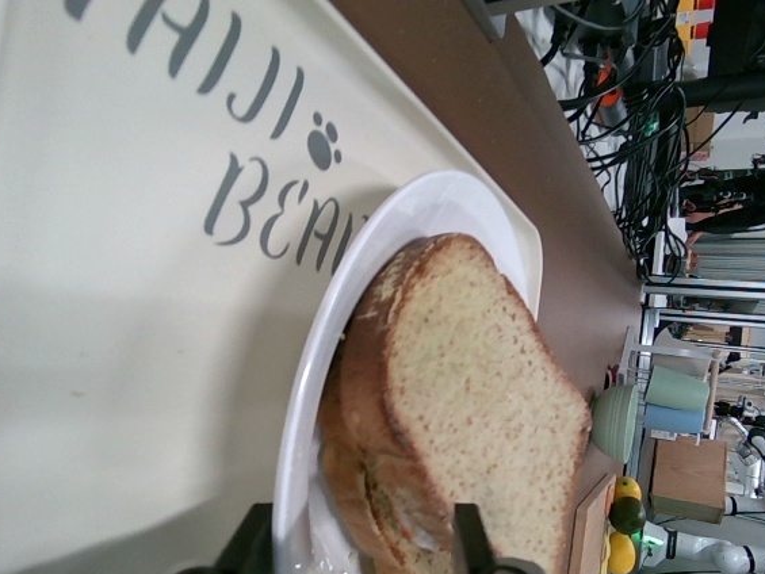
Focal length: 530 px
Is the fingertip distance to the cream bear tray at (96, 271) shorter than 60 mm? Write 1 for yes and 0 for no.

0

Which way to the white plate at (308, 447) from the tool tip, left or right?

left

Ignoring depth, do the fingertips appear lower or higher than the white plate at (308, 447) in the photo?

lower

